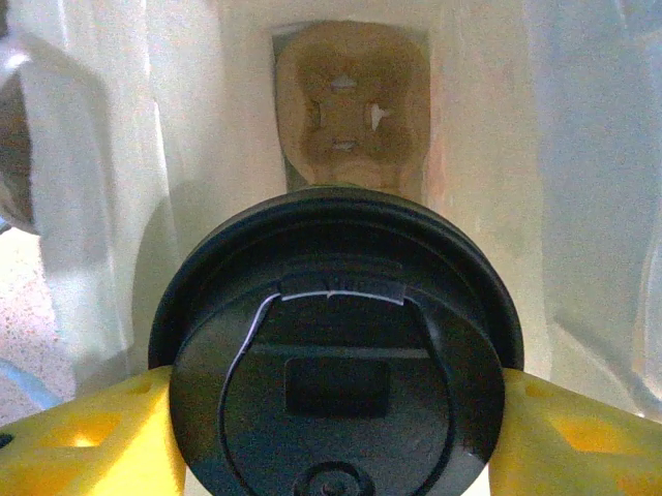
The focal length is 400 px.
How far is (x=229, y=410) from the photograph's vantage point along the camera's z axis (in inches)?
3.04

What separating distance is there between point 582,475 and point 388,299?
37 mm

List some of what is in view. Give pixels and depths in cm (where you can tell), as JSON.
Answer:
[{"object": "round black plastic lid", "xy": [331, 351], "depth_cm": 7.4}, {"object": "brown moulded cardboard cup carrier", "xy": [352, 103]}]

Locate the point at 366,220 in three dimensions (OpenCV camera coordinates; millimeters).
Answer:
(8, -6, 86)

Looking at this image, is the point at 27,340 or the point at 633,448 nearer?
the point at 633,448

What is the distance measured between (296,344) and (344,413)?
0.057 ft

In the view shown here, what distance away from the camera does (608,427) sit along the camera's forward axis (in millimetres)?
68

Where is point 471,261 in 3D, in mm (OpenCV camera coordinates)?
(30, 3, 86)

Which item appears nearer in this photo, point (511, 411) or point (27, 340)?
point (511, 411)

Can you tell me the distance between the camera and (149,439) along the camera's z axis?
69mm

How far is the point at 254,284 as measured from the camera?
0.238 feet

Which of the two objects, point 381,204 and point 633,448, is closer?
point 633,448

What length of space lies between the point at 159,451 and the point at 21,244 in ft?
1.20

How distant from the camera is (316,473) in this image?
8.1cm

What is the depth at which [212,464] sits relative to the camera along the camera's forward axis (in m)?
0.08

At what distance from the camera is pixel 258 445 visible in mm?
79

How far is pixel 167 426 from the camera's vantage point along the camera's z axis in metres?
0.08

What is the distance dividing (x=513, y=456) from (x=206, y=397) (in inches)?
2.30
